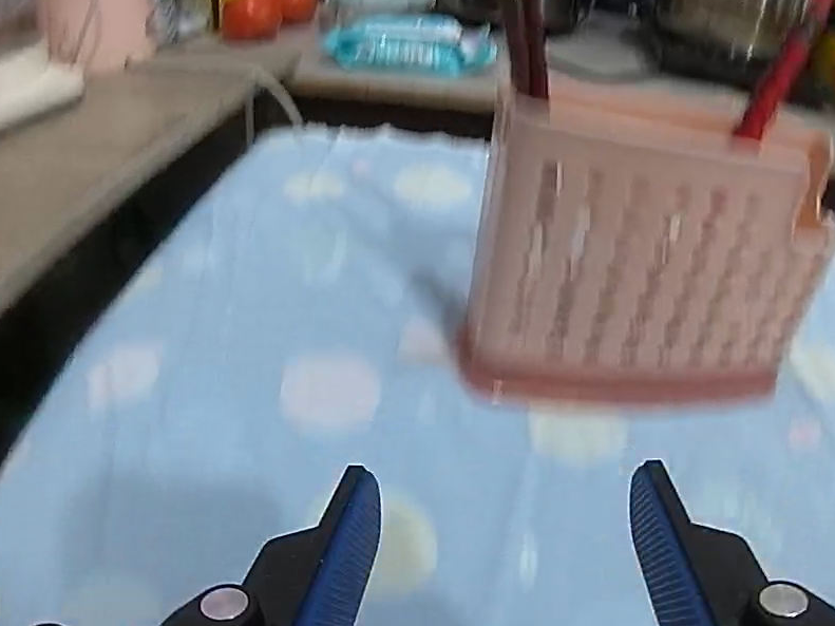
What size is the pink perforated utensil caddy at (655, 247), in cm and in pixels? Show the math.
Actual size ≈ 15.9 cm
Opposite edges: (630, 404), (680, 97)
Size in pixels = sqrt((680 - 630)^2 + (404 - 97)^2) = 311 px
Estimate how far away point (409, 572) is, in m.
0.236
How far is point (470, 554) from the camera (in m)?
0.247
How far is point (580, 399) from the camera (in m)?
0.324
